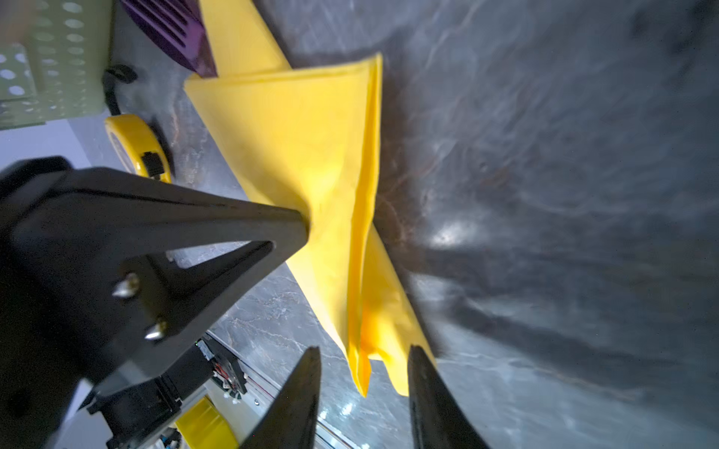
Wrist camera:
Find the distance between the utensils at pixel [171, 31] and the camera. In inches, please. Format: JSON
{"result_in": 4.8}

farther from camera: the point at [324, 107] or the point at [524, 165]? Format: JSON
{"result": "point at [324, 107]"}

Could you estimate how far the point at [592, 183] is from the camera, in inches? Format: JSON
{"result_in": 2.4}

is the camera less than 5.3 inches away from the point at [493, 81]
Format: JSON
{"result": true}

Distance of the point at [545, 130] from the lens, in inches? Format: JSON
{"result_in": 2.5}

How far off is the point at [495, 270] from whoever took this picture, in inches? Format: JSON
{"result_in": 3.3}

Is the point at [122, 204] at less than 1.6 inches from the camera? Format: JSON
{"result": false}

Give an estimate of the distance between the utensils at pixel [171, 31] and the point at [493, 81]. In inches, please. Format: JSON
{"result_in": 5.9}

